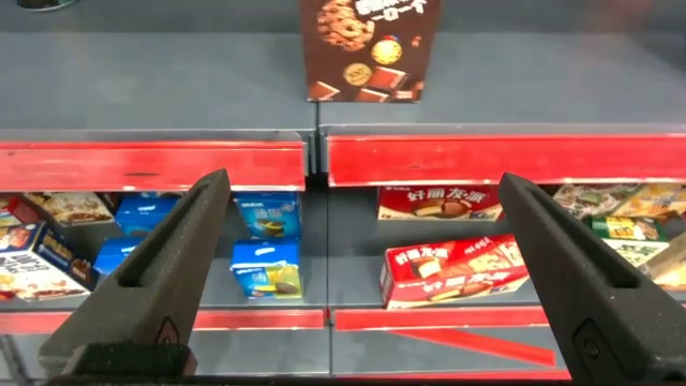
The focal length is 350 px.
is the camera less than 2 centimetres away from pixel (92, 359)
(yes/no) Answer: No
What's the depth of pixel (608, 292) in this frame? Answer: Its depth is about 0.074 metres.
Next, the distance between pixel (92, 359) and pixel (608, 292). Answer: Somewhere around 0.099 metres.
